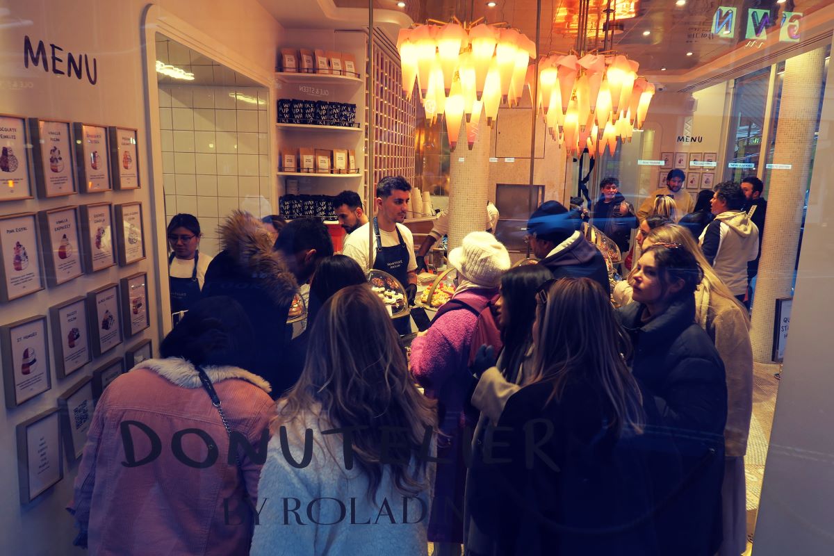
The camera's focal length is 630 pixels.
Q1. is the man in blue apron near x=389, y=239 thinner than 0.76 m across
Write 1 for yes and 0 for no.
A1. 1

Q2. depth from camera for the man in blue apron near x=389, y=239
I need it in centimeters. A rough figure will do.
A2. It's about 353 cm away.

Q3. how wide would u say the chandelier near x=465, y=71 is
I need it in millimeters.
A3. Somewhere near 725 mm.

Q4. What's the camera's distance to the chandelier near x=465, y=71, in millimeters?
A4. The camera is 3586 mm from the chandelier near x=465, y=71.

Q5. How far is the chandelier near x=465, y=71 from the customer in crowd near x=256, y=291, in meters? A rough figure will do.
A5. Roughly 1.71 m.

